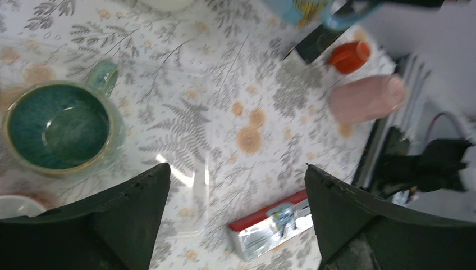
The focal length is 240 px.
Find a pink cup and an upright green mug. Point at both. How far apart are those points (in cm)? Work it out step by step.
Pink cup: pixel (367, 98), depth ≈ 42.0 cm
Upright green mug: pixel (58, 126), depth ≈ 29.7 cm
Gap in the image plane ≈ 45.3 cm
Depth gap = 42.0 - 29.7 = 12.3 cm
Distance = sqrt(gap in the image plane^2 + depth gap^2) = sqrt(45.3^2 + 12.3^2) = 46.9 cm
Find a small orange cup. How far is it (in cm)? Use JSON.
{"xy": [348, 56], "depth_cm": 47.0}
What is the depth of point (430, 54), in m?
0.579
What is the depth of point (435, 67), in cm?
60.4
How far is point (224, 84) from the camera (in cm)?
40.2
